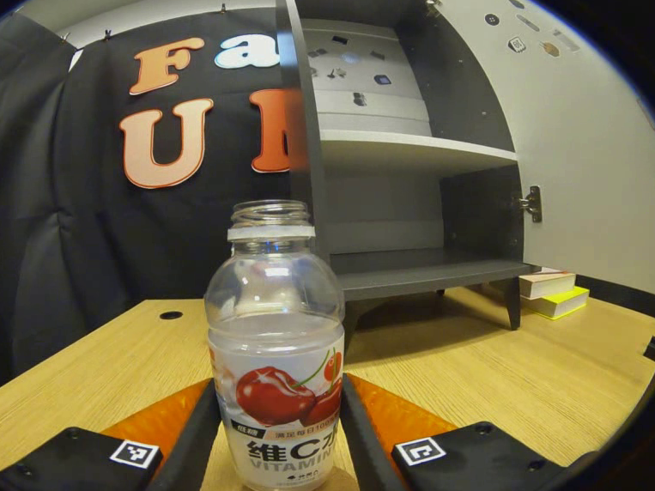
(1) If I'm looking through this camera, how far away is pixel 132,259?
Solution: Roughly 68cm
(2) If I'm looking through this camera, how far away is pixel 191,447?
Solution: Roughly 7cm
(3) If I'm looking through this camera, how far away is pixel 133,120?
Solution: Roughly 64cm
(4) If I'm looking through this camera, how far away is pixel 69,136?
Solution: Roughly 55cm
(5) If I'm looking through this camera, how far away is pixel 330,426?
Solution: Roughly 11cm
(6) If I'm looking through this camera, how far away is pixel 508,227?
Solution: Roughly 42cm
